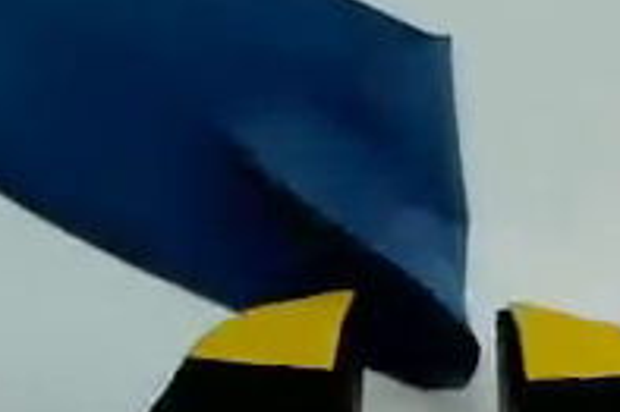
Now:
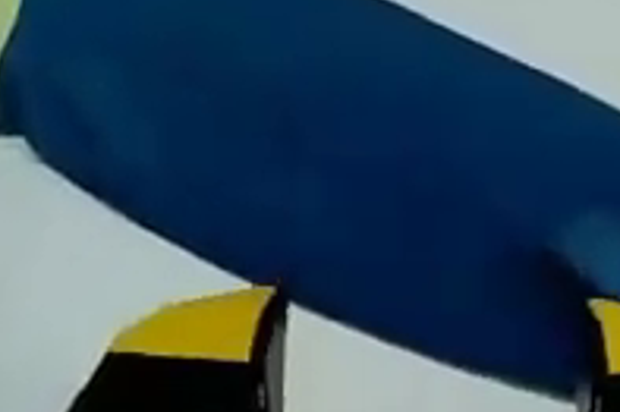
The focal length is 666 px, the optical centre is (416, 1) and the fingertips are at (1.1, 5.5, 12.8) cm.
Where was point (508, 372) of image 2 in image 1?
[183, 277]
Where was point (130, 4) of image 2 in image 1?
out of view
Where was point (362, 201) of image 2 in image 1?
[76, 91]
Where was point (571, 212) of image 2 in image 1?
[273, 107]
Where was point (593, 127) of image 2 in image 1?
[323, 19]
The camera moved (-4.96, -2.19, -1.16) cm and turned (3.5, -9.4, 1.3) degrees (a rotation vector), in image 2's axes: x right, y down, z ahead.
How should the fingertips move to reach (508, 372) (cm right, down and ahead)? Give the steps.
Match in image 1: (183, 277)
Lens distortion: too large to triangulate
Depth by eye ≈ 15.2 cm
Right of the camera ≈ 2.4 cm
Down from the camera ≈ 9.6 cm
From the fingertips = (right, down, depth) - fingertips = (2.4, 9.6, 15.2) - (1.1, 5.5, 12.8) = (1.3, 4.1, 2.4) cm
Between the fingers? no
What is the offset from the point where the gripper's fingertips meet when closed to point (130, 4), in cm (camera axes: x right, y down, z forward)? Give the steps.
Match in image 1: out of view, so can't triangulate
Depth by eye ≈ 25.4 cm
Right of the camera ≈ -11.6 cm
Down from the camera ≈ 0.1 cm
From the fingertips = (right, down, depth) - fingertips = (-11.6, 0.1, 25.4) - (1.1, 5.5, 12.8) = (-12.7, -5.4, 12.6) cm
Between the fingers? no
